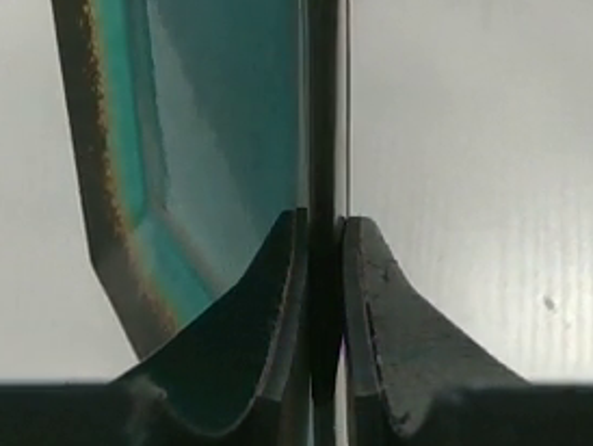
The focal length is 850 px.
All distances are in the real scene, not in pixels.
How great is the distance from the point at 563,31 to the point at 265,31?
0.196 m

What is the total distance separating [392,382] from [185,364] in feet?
0.066

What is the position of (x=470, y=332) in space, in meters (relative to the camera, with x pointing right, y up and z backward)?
(0.071, -0.044, -0.349)

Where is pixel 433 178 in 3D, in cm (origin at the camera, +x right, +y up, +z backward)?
(5.7, 1.9, -35.2)

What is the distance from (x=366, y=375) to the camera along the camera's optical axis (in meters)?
0.081

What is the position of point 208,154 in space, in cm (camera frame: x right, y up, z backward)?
(-2.3, 1.9, -22.8)

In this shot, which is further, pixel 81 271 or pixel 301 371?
pixel 81 271

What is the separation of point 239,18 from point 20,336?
0.763 ft

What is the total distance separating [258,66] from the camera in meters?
0.197

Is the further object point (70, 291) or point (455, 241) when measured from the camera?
point (70, 291)

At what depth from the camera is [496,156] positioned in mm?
347

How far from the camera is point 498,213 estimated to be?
1.139 feet

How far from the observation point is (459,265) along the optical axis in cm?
35.0

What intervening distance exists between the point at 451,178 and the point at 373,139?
0.036 meters

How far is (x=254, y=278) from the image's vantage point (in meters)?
0.111

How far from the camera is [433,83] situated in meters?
0.352

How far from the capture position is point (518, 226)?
1.135 feet

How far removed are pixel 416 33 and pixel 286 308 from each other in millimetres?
273

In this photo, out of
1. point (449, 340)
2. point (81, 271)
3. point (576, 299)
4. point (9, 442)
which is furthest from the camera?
point (81, 271)

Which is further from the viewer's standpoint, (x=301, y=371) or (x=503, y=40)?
(x=503, y=40)

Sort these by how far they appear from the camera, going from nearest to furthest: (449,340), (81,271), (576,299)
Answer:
(449,340), (576,299), (81,271)

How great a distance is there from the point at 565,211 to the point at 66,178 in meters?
0.215

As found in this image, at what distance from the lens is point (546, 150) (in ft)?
1.129
